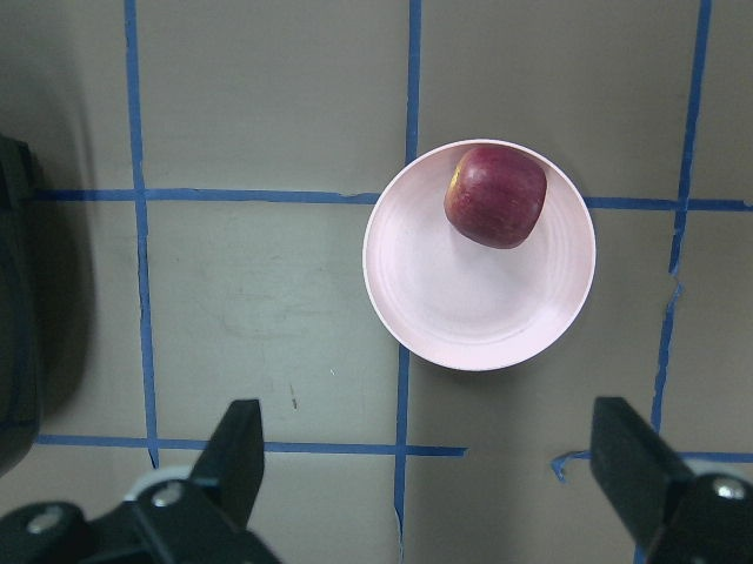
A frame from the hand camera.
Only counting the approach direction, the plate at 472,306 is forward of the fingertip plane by 33.3 cm.
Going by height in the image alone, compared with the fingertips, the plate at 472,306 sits higher.
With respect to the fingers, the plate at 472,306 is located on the right.
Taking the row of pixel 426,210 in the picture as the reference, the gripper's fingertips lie below it.
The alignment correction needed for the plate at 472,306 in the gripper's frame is 5.8 cm right and 5.4 cm down.
